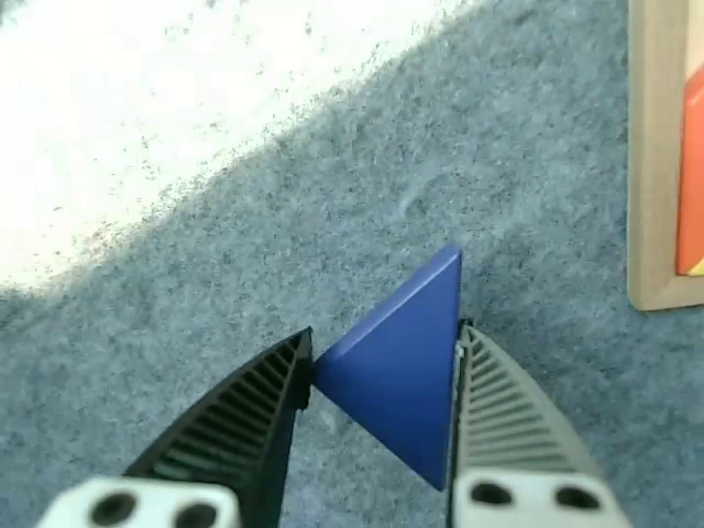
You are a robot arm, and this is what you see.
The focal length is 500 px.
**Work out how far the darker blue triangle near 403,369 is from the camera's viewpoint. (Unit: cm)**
12.3 centimeters

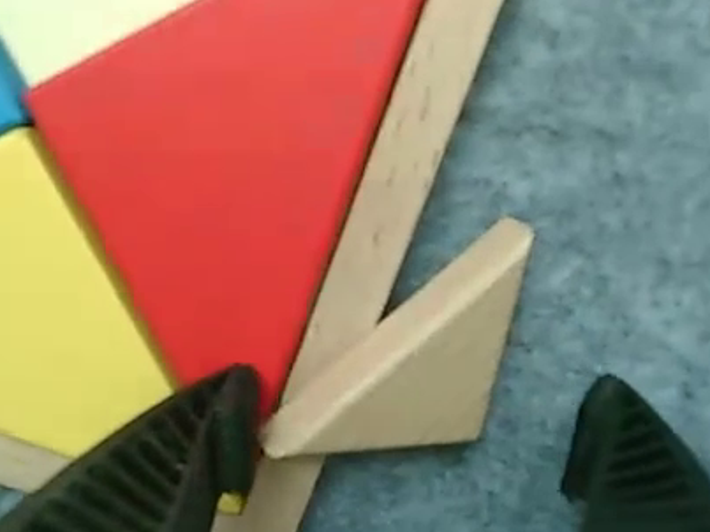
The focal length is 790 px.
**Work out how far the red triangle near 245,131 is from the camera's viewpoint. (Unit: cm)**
11.2 centimeters

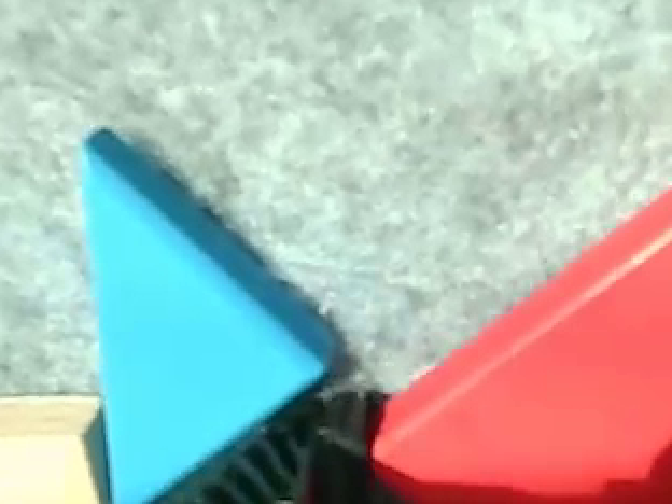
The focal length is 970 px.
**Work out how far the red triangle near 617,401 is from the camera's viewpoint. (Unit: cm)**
10.1 centimeters

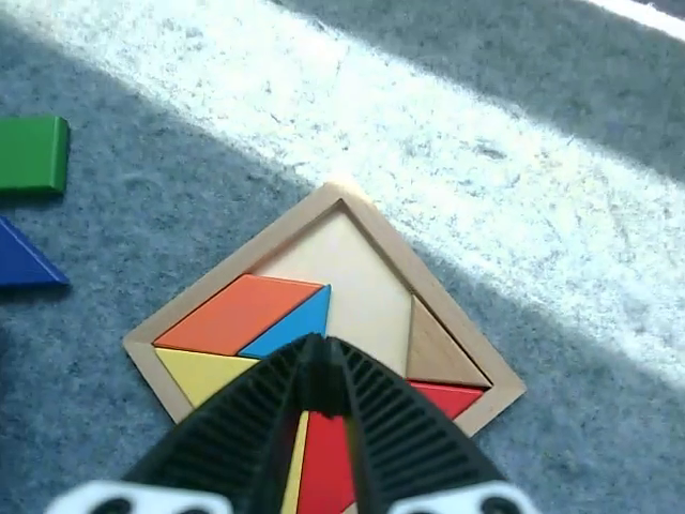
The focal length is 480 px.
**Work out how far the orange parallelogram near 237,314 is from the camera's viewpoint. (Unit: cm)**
20.4 centimeters

